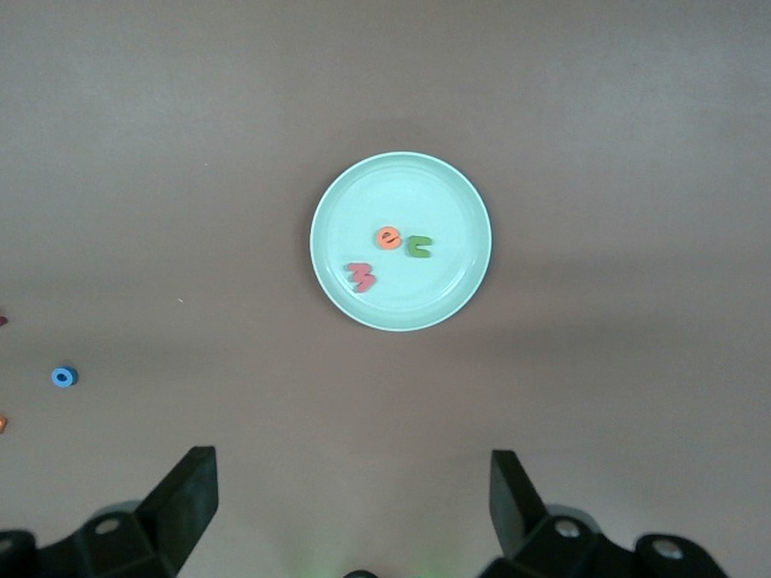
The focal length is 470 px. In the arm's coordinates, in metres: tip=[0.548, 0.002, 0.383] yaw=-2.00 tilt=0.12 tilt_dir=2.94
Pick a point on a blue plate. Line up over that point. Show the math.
Blue plate: at (413, 193)
Where the gripper would land: (366, 266)
Gap right in the image ~ 0.054 m
Gap up in the image ~ 0.082 m
Image right, in the arm's axes = (cos(yaw), sin(yaw)) = (cos(-2.00), sin(-2.00)) = (-0.416, -0.909)
Image up, in the arm's axes = (-sin(yaw), cos(yaw)) = (0.909, -0.416)
Move = gap right * image right + gap up * image up = 0.054 * (-0.416, -0.909) + 0.082 * (0.909, -0.416) = (0.052, -0.083) m
Target = tip + move = (0.548, 0.002) + (0.052, -0.083) = (0.600, -0.081) m
Distance to move = sqrt(0.052**2 + (-0.083)**2) = 0.098 m
Lined up before moving (within 0.02 m)? 0.098 >= 0.02, so no
